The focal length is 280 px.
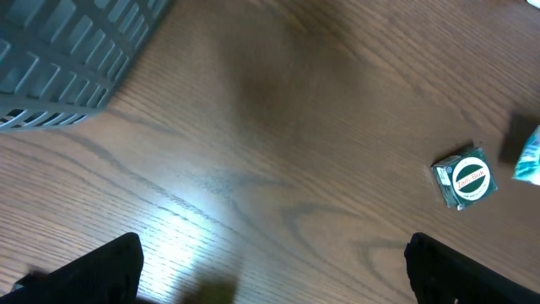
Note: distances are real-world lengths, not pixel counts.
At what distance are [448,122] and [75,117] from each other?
1.448ft

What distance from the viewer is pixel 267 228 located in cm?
33.8

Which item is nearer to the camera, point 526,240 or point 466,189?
point 466,189

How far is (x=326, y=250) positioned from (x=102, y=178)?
11.08 inches

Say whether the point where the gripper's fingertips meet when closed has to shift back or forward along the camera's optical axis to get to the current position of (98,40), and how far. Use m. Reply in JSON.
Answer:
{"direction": "forward", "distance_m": 0.109}

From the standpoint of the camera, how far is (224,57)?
326 millimetres

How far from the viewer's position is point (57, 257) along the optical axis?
304 mm

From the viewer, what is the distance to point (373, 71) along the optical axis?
0.35 meters

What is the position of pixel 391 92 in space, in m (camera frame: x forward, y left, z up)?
(0.359, -0.158, 0.079)

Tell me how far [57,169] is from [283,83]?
27.6cm

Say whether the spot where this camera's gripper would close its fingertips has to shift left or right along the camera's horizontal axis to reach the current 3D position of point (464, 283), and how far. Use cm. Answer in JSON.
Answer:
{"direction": "right", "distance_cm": 4.8}

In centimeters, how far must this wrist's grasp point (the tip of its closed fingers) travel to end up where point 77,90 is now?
22.1

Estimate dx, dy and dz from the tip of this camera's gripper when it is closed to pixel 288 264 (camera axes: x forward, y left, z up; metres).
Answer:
(0.247, -0.021, -0.107)

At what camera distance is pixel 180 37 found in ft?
1.04

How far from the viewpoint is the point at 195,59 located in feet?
1.05

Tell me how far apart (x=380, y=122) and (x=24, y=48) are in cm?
34.7

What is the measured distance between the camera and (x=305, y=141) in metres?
0.34

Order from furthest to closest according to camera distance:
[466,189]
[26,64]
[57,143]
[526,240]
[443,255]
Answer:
[526,240] > [466,189] > [57,143] > [26,64] > [443,255]

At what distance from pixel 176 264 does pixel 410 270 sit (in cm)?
29.6

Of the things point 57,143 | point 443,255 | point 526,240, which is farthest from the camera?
point 526,240

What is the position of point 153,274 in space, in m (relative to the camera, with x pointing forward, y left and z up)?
(0.319, 0.139, -0.142)

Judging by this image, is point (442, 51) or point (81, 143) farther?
point (442, 51)

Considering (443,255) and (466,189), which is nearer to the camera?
(443,255)

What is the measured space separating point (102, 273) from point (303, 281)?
310 mm

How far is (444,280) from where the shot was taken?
0.07 metres

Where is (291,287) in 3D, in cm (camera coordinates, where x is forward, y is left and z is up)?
(34.4, -2.4, -17.0)

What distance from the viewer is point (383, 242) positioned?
0.36 metres
